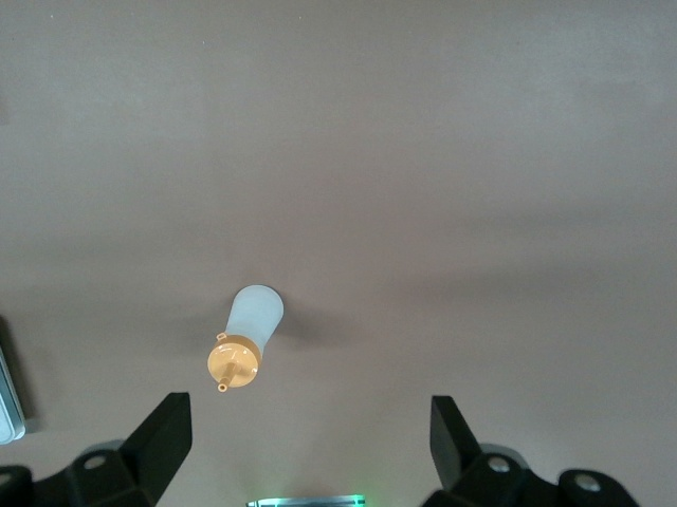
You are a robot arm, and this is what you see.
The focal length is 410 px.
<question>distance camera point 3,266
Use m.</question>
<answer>Roughly 0.558 m</answer>
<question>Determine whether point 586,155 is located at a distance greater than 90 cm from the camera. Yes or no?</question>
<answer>No</answer>
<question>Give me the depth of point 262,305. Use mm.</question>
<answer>Roughly 522 mm</answer>
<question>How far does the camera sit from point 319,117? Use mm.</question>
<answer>Roughly 512 mm</answer>
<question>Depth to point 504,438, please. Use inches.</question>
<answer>Roughly 25.6 in</answer>
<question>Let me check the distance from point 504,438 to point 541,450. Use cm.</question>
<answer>Roughly 6.8 cm</answer>
